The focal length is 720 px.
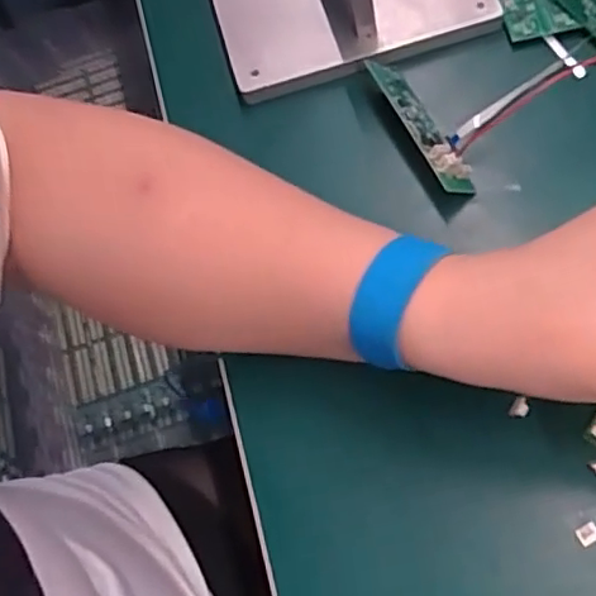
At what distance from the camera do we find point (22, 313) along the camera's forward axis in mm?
727

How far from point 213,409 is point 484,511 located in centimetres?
43.4

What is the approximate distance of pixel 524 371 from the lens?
0.21 meters

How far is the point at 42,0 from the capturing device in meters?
0.90

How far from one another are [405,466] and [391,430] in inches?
0.60

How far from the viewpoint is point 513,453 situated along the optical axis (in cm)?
27.4

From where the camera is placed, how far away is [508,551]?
0.852ft

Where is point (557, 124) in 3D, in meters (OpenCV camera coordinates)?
(0.130, -0.086, 0.341)

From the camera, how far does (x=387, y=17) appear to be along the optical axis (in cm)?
37.0

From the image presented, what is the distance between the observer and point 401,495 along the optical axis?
277 mm

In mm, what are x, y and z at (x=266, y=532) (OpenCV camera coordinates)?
(-10, 90, 280)

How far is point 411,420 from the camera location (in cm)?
28.8

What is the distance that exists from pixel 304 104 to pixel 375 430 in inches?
6.98

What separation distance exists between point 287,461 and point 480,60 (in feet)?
0.73

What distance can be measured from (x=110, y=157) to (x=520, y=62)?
20.6 cm

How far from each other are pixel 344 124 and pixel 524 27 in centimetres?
10.4

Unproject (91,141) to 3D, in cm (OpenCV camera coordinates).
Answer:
(-8.0, -6.2, 30.3)

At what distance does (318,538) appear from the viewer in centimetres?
27.5

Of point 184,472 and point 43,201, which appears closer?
point 43,201
